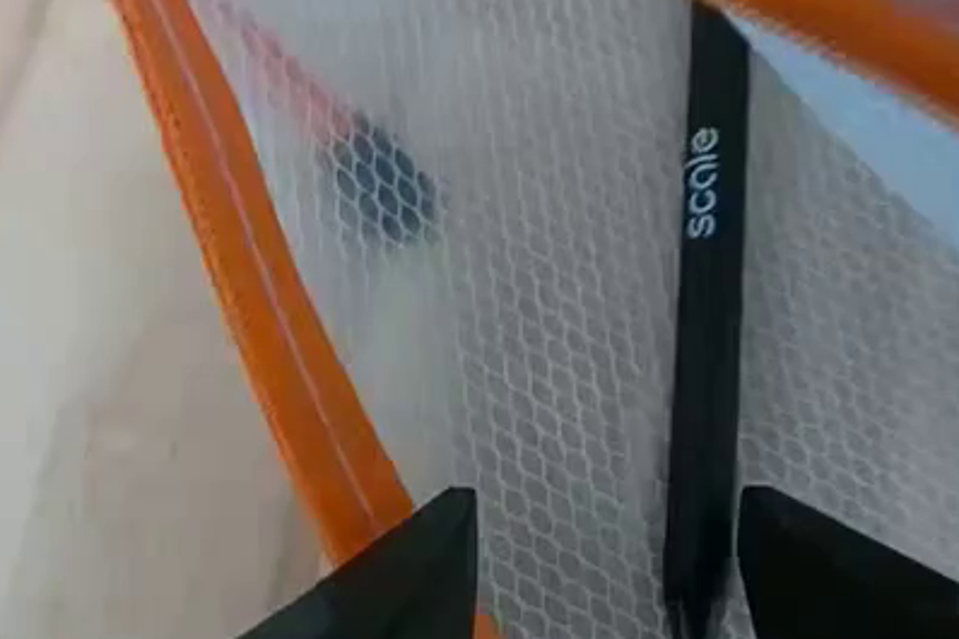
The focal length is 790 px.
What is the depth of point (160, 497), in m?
0.120
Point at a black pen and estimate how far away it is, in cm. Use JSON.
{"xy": [702, 329], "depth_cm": 12.3}
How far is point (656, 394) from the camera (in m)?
0.125
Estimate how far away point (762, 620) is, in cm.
9.6
